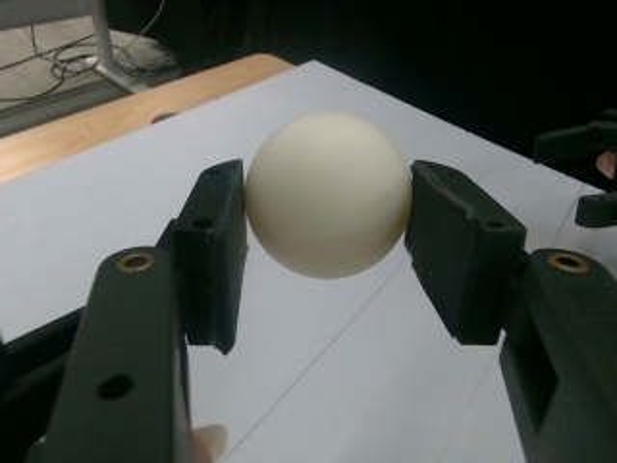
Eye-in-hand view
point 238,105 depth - 508 mm
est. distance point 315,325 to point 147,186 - 200 mm
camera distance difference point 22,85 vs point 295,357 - 1469 mm
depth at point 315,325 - 293 mm
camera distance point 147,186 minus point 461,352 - 78 mm
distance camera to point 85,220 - 330 mm
